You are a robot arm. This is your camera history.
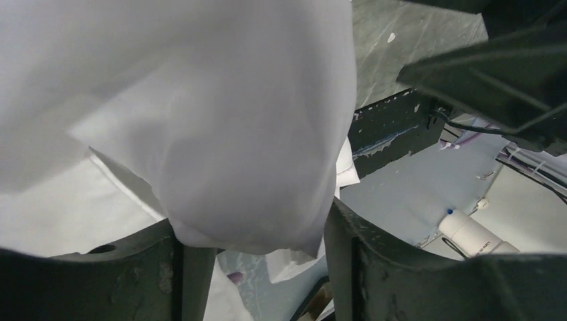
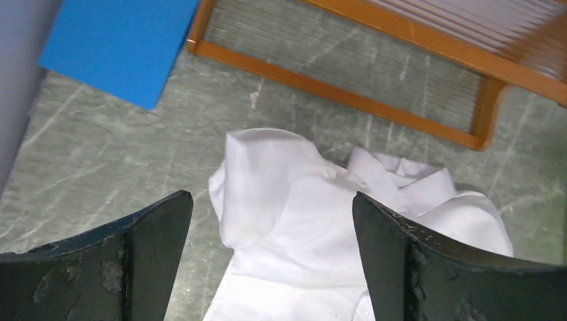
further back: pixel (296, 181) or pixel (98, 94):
Pixel (98, 94)
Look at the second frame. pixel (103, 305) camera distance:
8 centimetres
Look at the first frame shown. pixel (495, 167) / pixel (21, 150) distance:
91 centimetres
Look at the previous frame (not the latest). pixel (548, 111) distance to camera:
16 centimetres
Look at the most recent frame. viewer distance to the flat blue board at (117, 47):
40 centimetres
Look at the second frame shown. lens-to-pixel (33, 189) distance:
38 centimetres
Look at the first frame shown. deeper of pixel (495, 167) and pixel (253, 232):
Pixel (495, 167)
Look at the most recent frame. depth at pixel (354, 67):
47 centimetres
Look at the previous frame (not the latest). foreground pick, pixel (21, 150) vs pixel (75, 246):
Pixel (21, 150)
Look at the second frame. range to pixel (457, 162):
49 centimetres
